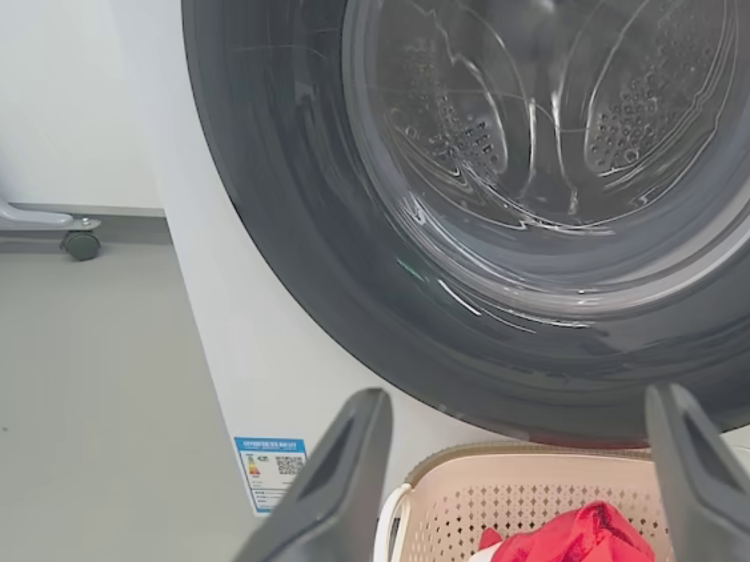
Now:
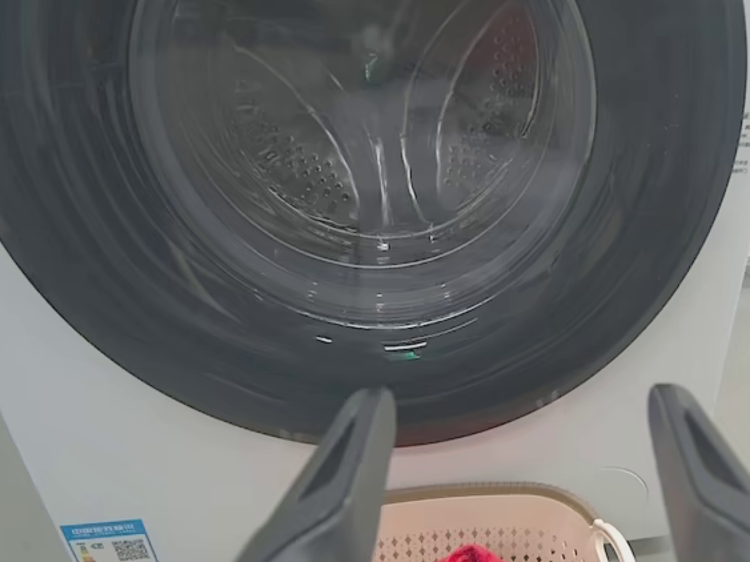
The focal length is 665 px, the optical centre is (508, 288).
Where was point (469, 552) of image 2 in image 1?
[599, 507]
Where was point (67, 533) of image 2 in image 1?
[239, 444]
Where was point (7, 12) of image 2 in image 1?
out of view
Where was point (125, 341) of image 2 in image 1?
[310, 280]
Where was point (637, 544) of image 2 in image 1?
out of view
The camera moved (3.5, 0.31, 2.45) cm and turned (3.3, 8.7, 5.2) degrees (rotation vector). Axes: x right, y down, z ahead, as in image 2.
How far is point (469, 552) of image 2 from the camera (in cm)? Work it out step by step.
In image 1: (599, 507)
Lens distortion: small
With the camera's turn undone = (599, 507) rotated by (-3.3, -8.7, -5.2) degrees = (520, 543)
Parallax in x = 520 - 469 = 51 px
Pixels from centre = 520 - 508 = 12 px
Depth = (focal length × move right - pixels from centre × move ahead) / parallax = (665 × 3.5 - 12 × 2.45) / 51 = (2327.5 - 29.4) / 51 = 2298.1 / 51 = 45.1 cm
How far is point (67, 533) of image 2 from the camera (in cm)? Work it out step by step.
In image 1: (239, 444)
Lens distortion: too large to triangulate
Depth by eye ≈ 51.0 cm
